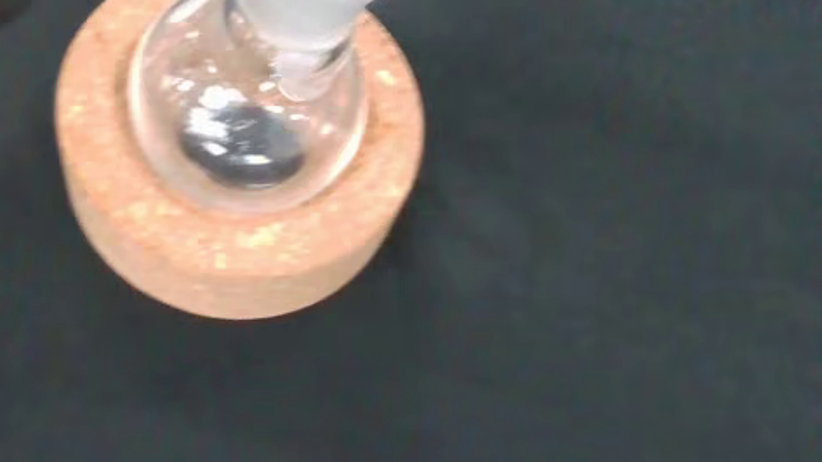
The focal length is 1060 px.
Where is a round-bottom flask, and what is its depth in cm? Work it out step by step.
Position in the image: (247, 87)
Opposite edges: (154, 24), (357, 67)
Size in pixels = √((357 - 154)² + (67 - 24)²) = 208 px
Actual size ≈ 4.2 cm
Depth = focal length · actual size / size in pixels = 1060 · 4.2 / 208 = 21.4 cm
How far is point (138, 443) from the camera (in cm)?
22.5
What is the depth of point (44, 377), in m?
0.226
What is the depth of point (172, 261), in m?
0.213
